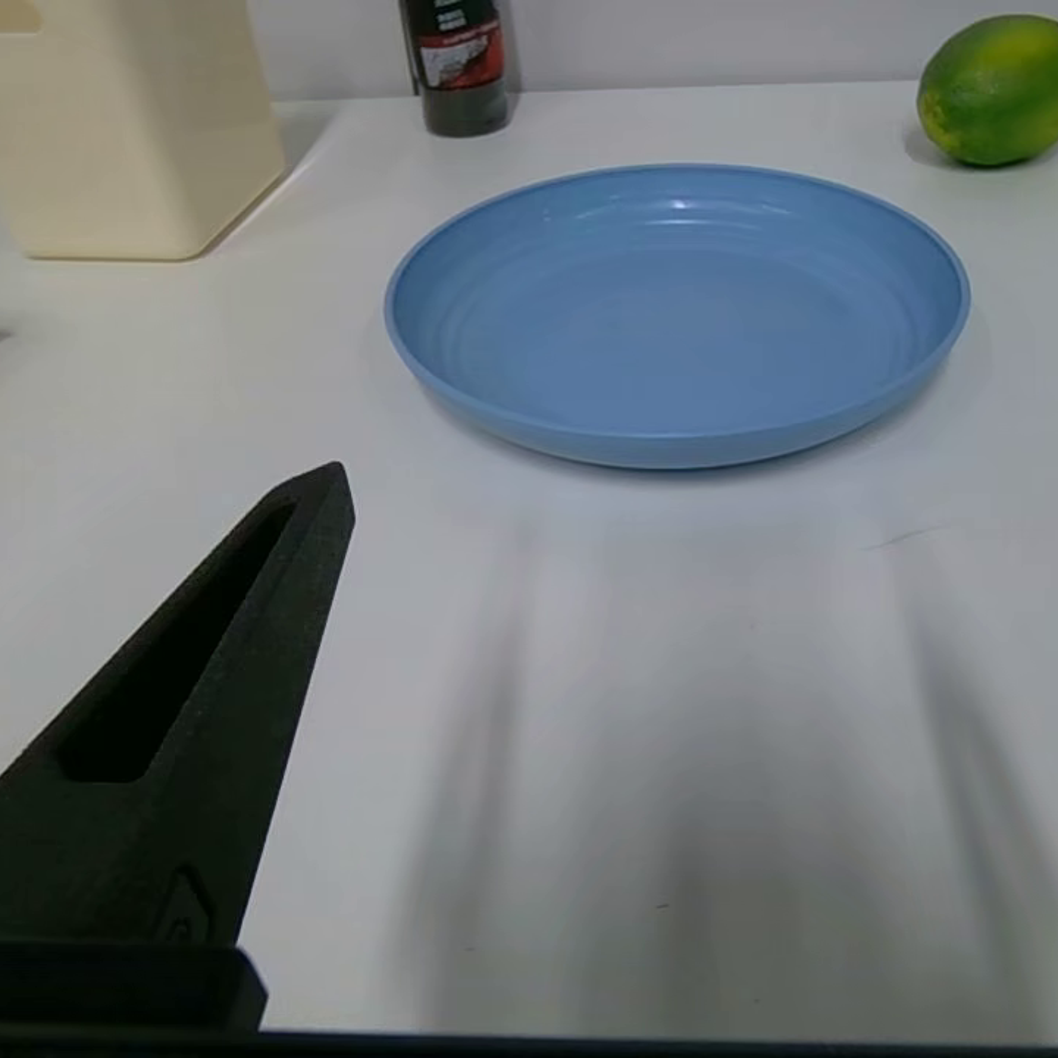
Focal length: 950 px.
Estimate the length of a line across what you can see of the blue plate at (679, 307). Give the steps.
Physical size ≈ 19.6 cm
Edges: (384, 317), (967, 317)
Apparent size = 967 - 384 = 583 px
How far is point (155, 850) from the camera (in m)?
0.077
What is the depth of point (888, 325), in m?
0.342
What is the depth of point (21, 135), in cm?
39.8
